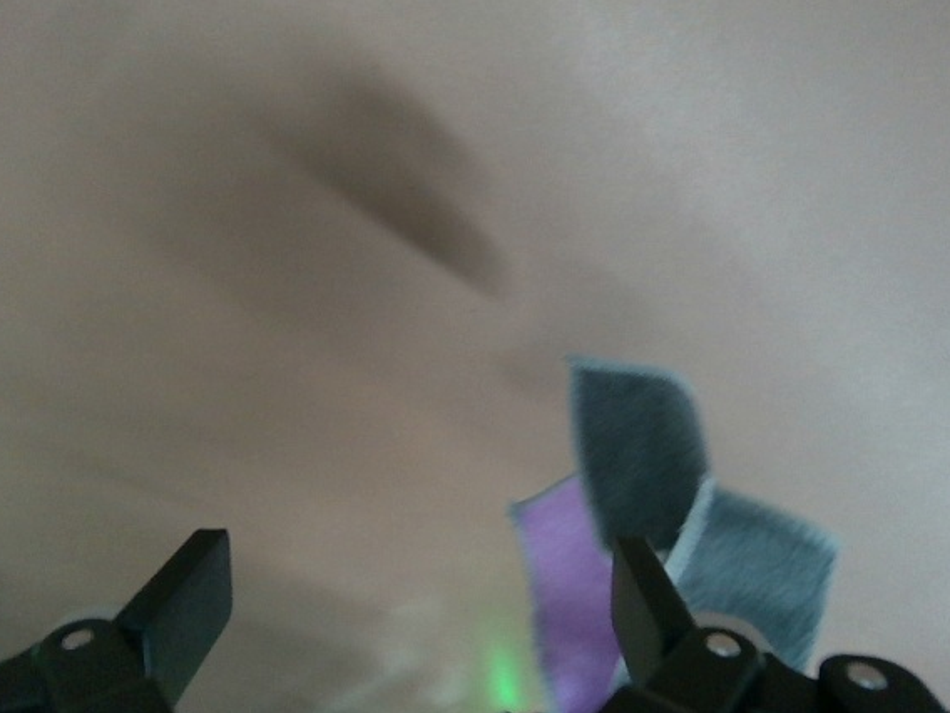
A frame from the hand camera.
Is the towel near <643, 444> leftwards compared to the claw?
no
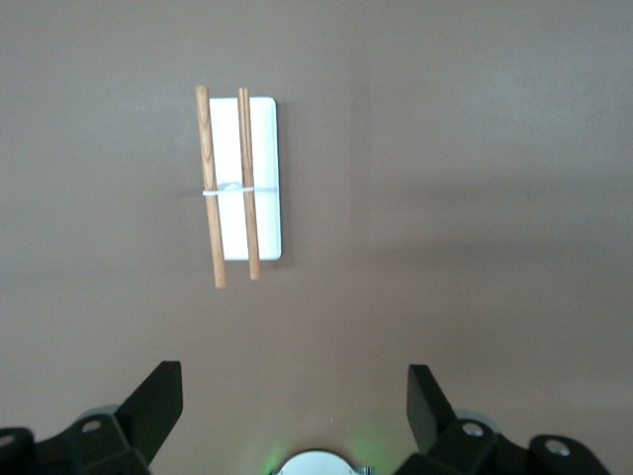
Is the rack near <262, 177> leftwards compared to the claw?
yes
